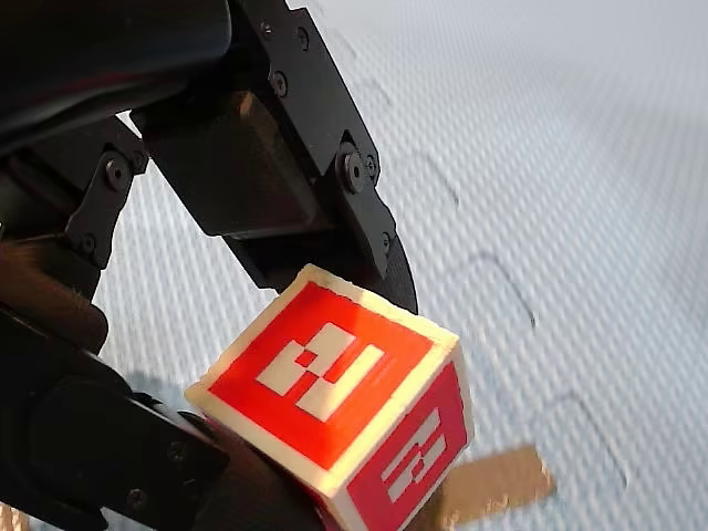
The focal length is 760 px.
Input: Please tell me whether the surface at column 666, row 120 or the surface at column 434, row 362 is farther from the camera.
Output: the surface at column 666, row 120
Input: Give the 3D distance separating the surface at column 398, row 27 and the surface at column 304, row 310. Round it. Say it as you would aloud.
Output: twenty-seven centimetres
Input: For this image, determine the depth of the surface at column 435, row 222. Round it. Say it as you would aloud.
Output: twenty-four centimetres
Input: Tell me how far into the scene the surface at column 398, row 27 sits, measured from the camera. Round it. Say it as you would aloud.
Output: thirty-five centimetres
